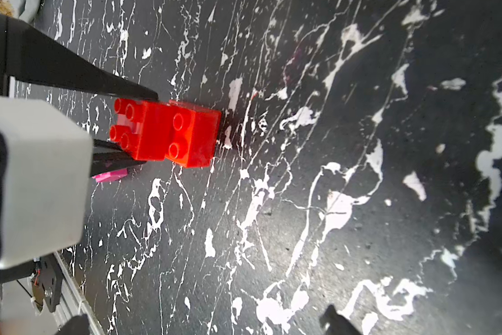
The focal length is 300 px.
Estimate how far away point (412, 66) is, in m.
0.129
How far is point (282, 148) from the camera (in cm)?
17.4
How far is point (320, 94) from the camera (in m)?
0.158
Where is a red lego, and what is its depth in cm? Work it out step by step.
Location: (170, 130)
Endpoints: (116, 124), (215, 139)
Size in pixels = √((215 - 116)² + (139 - 124)²) = 100 px
Physical size ≈ 5.9 cm
Distance from the camera = focal length × physical size / size in pixels = 300 × 5.9 / 100 = 17.7 cm
